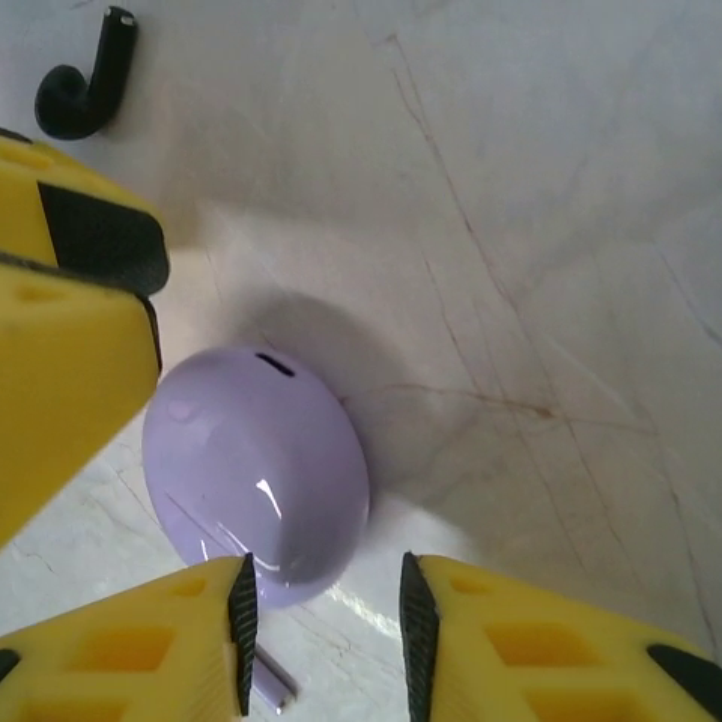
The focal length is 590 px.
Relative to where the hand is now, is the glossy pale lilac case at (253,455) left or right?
Left.
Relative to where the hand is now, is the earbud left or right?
Left.
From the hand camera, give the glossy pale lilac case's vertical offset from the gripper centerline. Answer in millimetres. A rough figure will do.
Up 16 millimeters.
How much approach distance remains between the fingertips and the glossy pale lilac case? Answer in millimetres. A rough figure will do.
About 12 millimeters.
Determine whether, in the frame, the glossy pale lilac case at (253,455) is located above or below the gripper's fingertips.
Above.
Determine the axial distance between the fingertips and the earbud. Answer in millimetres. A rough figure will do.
About 68 millimeters.
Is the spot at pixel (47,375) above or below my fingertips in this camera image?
Above.
